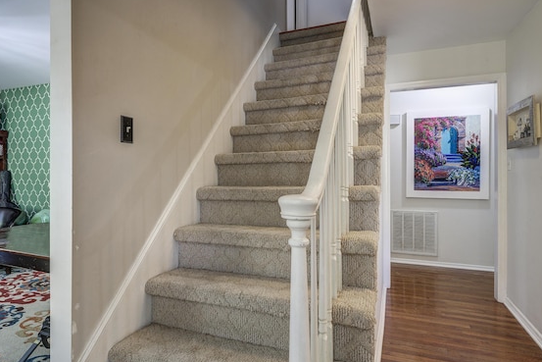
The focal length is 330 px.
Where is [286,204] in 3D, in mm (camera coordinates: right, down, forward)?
(38, 59, 838)

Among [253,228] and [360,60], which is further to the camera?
[360,60]

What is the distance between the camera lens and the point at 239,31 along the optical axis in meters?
2.72

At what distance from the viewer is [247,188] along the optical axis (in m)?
1.95

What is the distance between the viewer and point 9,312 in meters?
2.45

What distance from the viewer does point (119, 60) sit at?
143 centimetres

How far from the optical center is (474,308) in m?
2.85

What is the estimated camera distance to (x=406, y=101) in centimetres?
435

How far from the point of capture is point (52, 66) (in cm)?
123

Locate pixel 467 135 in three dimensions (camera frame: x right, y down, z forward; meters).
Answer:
(2.34, -0.54, 4.11)

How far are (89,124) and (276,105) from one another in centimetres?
156

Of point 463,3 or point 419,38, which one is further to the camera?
point 419,38

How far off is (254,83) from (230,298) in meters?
2.03

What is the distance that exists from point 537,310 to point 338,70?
222 centimetres

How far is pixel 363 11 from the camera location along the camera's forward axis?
2.52m

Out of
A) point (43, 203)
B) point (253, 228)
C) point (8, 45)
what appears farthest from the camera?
point (43, 203)

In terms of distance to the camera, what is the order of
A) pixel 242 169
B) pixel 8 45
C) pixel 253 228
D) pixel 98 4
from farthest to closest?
1. pixel 8 45
2. pixel 242 169
3. pixel 253 228
4. pixel 98 4

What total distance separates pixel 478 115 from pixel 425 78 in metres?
1.34

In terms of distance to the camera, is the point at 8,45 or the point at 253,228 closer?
the point at 253,228

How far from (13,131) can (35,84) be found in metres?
0.84

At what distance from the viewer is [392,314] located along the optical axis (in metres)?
2.68

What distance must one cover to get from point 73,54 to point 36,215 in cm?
408

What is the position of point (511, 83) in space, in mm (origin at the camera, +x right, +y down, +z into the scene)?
(1985, -804, 2864)
